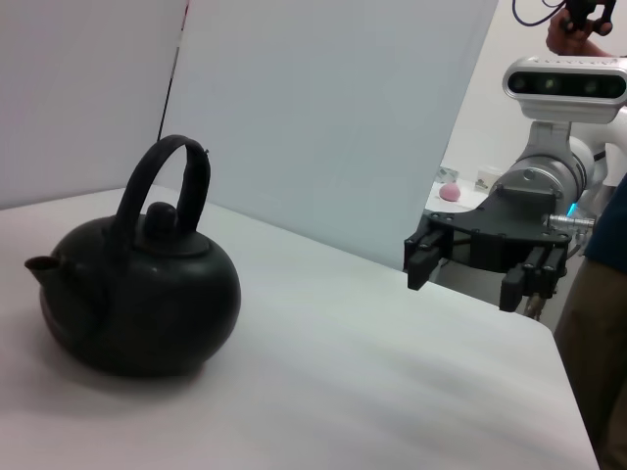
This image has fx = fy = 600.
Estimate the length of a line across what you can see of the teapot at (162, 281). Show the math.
Actual span ~ 11.8 cm
Endpoints: (105, 218), (221, 345)
Apparent span = sqrt((221 - 105)**2 + (345 - 218)**2) = 172 px
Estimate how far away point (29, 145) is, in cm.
63.3
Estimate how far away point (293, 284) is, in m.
0.654
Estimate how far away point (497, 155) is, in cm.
223.4
